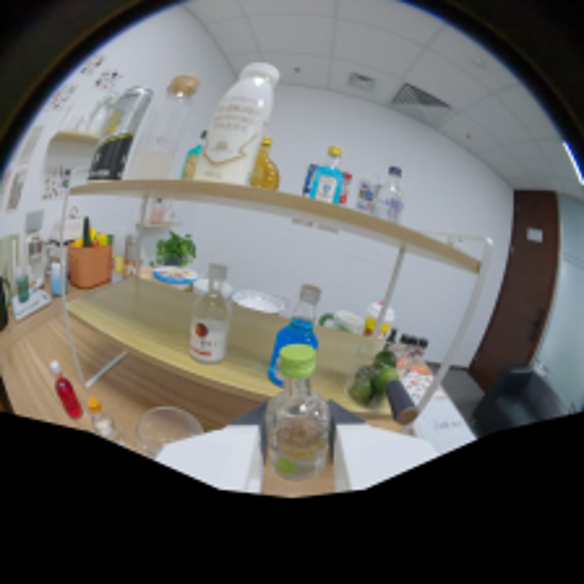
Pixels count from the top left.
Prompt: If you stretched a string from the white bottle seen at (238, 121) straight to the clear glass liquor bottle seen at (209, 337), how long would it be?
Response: approximately 7.7in

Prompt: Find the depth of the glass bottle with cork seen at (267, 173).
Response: approximately 10.4in

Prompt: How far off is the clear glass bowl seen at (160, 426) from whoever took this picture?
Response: approximately 6.5in

